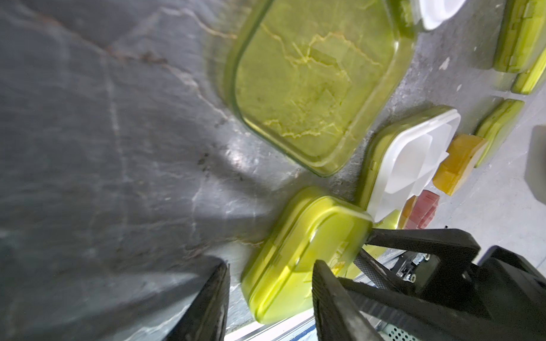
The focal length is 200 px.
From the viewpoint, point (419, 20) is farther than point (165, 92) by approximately 2.8 cm.
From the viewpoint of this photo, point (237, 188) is 7.7 cm away.
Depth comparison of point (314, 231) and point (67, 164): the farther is point (314, 231).
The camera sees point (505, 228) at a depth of 55.3 cm.
